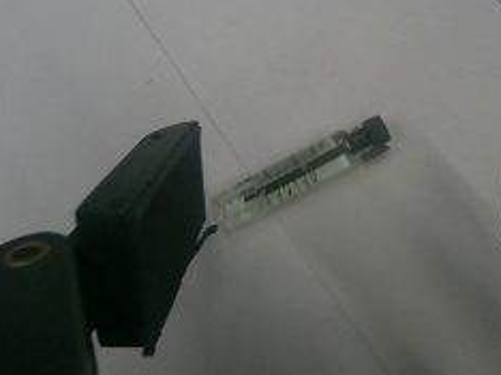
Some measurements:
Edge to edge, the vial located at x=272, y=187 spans 0.011 metres.
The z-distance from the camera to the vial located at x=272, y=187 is 0.129 metres.
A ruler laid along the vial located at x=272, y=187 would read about 0.054 metres.
